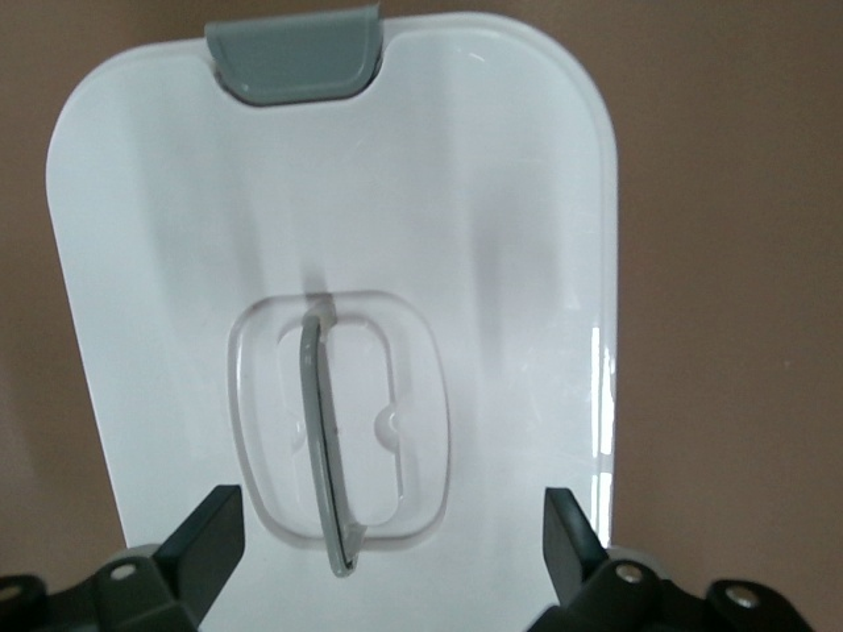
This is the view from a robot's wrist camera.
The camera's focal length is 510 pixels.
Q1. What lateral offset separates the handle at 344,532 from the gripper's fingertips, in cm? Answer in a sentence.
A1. Laterally, the handle at 344,532 lies away from the gripper tips by 2.6 centimetres left.

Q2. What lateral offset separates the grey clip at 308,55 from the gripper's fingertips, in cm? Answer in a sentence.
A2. Laterally, the grey clip at 308,55 lies away from the gripper tips by 3.2 centimetres left.

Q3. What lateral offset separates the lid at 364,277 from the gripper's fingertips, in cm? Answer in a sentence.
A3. Laterally, the lid at 364,277 lies away from the gripper tips by 1.4 centimetres left.

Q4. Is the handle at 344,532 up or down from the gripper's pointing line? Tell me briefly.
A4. You'd move down.

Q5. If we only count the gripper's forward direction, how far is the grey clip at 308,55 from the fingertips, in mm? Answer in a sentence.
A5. Along the gripper's pointing direction, the grey clip at 308,55 lies ahead of the fingertips by 32 millimetres.

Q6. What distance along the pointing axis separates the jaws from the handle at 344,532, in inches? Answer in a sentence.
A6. In the gripper's forward direction, the gap from the tips to the handle at 344,532 measures 2.4 inches.

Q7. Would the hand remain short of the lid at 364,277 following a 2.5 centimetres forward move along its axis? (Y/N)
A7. Y

